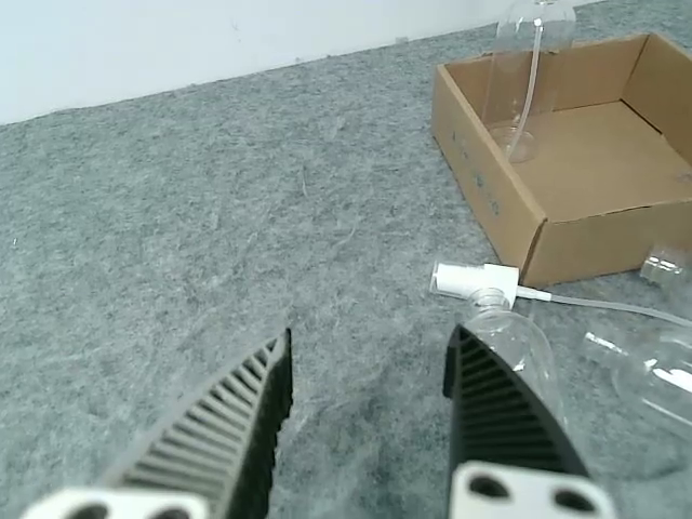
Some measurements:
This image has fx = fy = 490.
> For the plain white wall at (163, 44) and the point at (70, 435), which is farther from the camera?
the plain white wall at (163, 44)
> Give me the direct distance from the plain white wall at (163, 44) to the point at (104, 152).
approximately 13.2 cm
> Camera-to-point at (129, 175) range?
approximately 33.1 cm
> Does the point at (104, 152) fall at a range of less than 80 cm from the camera?
yes
